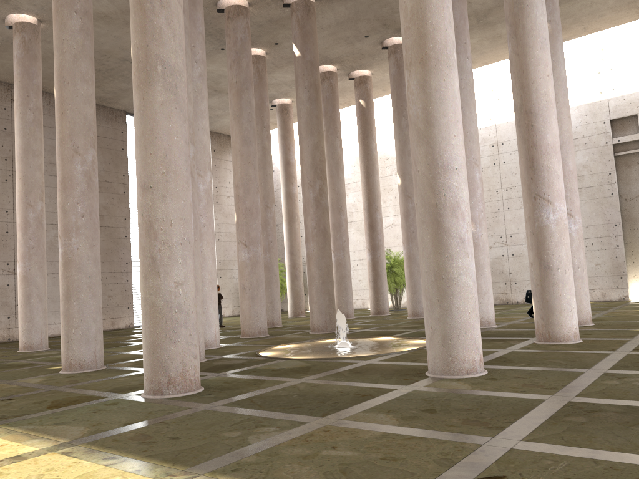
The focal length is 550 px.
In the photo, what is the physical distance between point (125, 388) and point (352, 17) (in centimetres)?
1495

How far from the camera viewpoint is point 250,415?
627cm

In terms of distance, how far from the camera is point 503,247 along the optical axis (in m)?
25.0

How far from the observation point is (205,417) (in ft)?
20.6

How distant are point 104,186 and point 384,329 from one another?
16.0m

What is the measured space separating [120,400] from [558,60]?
1296cm

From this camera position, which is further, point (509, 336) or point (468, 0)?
point (468, 0)

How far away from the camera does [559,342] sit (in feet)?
34.7

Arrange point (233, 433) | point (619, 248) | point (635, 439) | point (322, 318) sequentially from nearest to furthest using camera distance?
point (635, 439) < point (233, 433) < point (322, 318) < point (619, 248)

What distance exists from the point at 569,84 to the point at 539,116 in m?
14.6

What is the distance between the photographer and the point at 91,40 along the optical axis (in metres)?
11.9

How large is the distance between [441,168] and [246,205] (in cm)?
959

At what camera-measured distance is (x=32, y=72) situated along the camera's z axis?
1741 centimetres

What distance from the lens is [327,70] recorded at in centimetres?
2335

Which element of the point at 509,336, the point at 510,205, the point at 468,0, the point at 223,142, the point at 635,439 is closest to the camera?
the point at 635,439

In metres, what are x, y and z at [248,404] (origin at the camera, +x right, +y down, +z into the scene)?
(-0.88, 2.05, 6.86)

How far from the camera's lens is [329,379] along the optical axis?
829cm

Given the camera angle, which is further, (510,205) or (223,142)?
(223,142)

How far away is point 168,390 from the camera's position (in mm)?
7697

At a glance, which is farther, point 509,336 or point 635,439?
point 509,336

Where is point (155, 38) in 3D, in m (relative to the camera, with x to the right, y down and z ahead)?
(-2.40, -2.94, 8.12)

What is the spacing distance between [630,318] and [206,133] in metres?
12.3

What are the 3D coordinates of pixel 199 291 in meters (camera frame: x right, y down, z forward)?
(-2.51, 1.09, 11.62)
